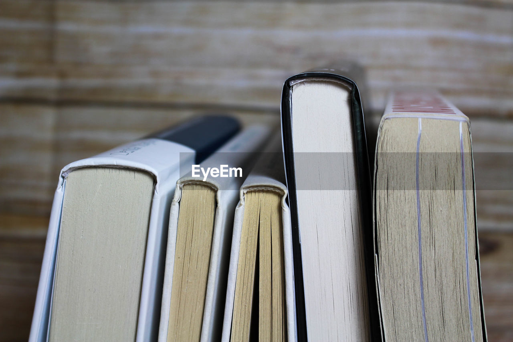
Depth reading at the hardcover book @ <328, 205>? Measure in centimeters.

About 24.6cm

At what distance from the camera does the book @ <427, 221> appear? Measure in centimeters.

About 22.8cm

